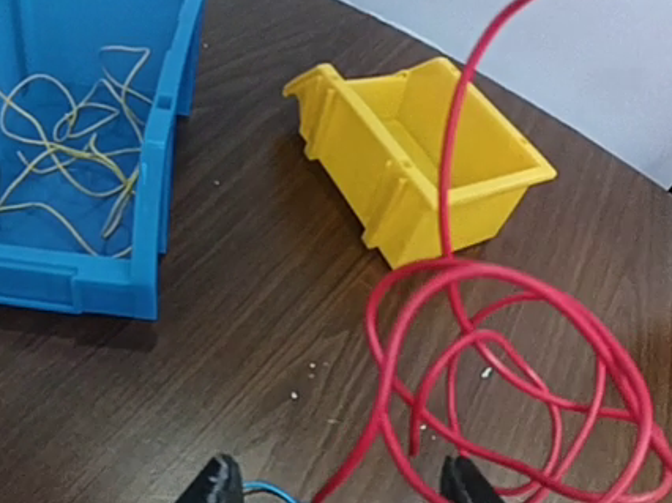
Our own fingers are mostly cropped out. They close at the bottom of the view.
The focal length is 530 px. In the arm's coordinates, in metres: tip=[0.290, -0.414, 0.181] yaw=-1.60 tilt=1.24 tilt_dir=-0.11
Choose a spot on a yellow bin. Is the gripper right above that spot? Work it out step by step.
Yellow bin: pixel (373, 131)
Where the gripper would land: below the image
Gap right in the image ≈ 0.039 m
Gap up in the image ≈ 0.237 m
Image right, in the arm's axes = (cos(yaw), sin(yaw)) = (cos(-1.60), sin(-1.60)) = (-0.029, -1.000)
Image up, in the arm's axes = (-sin(yaw), cos(yaw)) = (1.000, -0.029)
Move = gap right × image right + gap up × image up = 0.039 × (-0.029, -1.000) + 0.237 × (1.000, -0.029) = (0.236, -0.046) m
New position = tip + move = (0.290, -0.414) + (0.236, -0.046) = (0.526, -0.460) m
Distance to move = √(0.236² + (-0.046)²) = 0.240 m
Lined up (within 0.02 m)? 0.240 ≥ 0.02, so no
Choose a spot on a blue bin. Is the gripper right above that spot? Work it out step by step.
Blue bin: pixel (49, 10)
Where the gripper would land: below the image
Gap right in the image ≈ -0.209 m
Gap up in the image ≈ 0.320 m
Image right, in the arm's axes = (cos(yaw), sin(yaw)) = (cos(-1.60), sin(-1.60)) = (-0.029, -1.000)
Image up, in the arm's axes = (-sin(yaw), cos(yaw)) = (1.000, -0.029)
Move = gap right × image right + gap up × image up = -0.209 × (-0.029, -1.000) + 0.320 × (1.000, -0.029) = (0.326, 0.200) m
New position = tip + move = (0.290, -0.414) + (0.326, 0.200) = (0.616, -0.214) m
Distance to move = √(0.326² + 0.200²) = 0.382 m
Lined up (within 0.02 m)? 0.382 ≥ 0.02, so no
